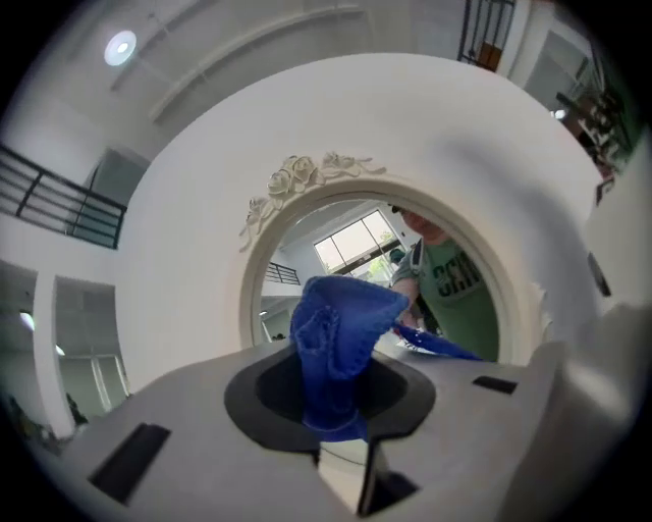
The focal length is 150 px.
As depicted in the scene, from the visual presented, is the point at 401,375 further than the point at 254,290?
No

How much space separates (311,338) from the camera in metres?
0.085

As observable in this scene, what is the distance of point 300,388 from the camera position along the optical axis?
0.081 m

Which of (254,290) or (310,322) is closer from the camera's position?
(310,322)

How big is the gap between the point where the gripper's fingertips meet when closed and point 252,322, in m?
0.200

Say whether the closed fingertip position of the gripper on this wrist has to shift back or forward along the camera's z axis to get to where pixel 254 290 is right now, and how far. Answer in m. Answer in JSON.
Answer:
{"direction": "forward", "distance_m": 0.145}

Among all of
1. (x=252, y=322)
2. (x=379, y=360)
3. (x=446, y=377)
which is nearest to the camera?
(x=446, y=377)

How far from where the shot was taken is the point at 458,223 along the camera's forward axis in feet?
0.580

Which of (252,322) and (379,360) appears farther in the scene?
(252,322)

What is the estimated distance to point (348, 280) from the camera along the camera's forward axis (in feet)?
0.317

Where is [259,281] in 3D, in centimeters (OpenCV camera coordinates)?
(-11.7, 3.8, 26.2)

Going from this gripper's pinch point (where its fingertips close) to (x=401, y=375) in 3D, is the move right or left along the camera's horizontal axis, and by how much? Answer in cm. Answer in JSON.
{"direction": "right", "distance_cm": 2.7}

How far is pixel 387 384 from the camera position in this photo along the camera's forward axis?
0.208 feet

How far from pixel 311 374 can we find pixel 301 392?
0.020 meters

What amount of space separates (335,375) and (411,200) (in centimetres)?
24.0

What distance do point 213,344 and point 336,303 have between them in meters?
0.287

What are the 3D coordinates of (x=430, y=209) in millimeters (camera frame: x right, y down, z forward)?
(157, -76, 198)

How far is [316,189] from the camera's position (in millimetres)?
236

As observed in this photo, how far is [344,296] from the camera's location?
0.095 metres

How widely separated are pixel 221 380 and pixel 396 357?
0.087 meters

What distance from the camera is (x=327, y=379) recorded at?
0.077 meters

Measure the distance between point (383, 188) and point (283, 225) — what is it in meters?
0.176

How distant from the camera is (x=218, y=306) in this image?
0.244 meters

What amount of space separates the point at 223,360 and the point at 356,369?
0.239 ft

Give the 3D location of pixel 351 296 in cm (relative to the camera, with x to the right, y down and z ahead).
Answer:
(1.7, 2.2, 9.4)

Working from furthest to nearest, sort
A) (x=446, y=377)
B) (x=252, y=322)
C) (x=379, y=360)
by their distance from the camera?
1. (x=252, y=322)
2. (x=379, y=360)
3. (x=446, y=377)

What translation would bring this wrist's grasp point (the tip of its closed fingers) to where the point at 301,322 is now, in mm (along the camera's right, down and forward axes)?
(-23, -14, -18)
